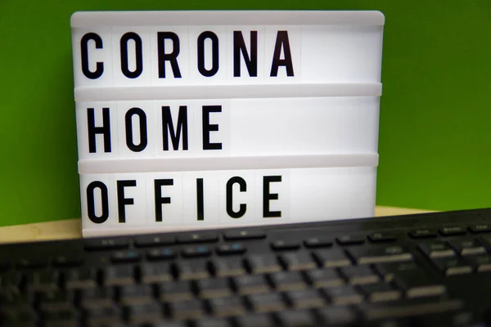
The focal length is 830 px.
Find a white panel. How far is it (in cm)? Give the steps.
Pixel: (290, 199)
Endpoints: (83, 208), (373, 189)
Apparent size = sqrt((373 - 83)**2 + (208 - 189)**2) = 291 px
Actual size ~ 18.1 cm
Depth = focal length * actual size / apparent size = 830 * 18.1 / 291 = 51.6 cm
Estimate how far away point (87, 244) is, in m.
0.43
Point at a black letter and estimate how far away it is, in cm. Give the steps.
Pixel: (86, 55)
Endpoints: (89, 33), (92, 78)
Apparent size = sqrt((92 - 89)**2 + (78 - 33)**2) = 45 px
Actual size ~ 2.7 cm
Depth = focal length * actual size / apparent size = 830 * 2.7 / 45 = 49.8 cm
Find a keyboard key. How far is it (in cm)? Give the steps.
Pixel: (407, 309)
Endpoints: (362, 312), (461, 305)
Apparent size = sqrt((461 - 362)**2 + (312 - 305)**2) = 99 px
Actual size ~ 4.7 cm
Depth = focal length * actual size / apparent size = 830 * 4.7 / 99 = 39.4 cm
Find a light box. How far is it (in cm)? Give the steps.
Pixel: (226, 117)
Endpoints: (78, 127), (378, 107)
Apparent size = sqrt((378 - 78)**2 + (127 - 107)**2) = 301 px
Actual size ~ 18.2 cm
Depth = focal length * actual size / apparent size = 830 * 18.2 / 301 = 50.2 cm
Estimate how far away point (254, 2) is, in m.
0.55
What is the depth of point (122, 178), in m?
0.50
